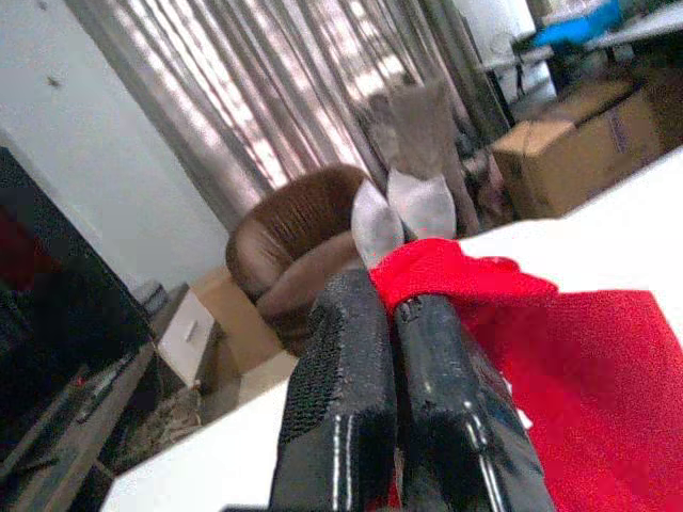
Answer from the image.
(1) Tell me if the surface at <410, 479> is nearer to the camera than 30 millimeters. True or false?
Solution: false
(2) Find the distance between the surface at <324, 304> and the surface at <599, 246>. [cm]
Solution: 53.1 centimeters
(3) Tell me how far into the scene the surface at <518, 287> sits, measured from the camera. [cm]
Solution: 8.9 centimeters
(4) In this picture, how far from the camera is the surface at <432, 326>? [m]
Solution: 0.071 meters
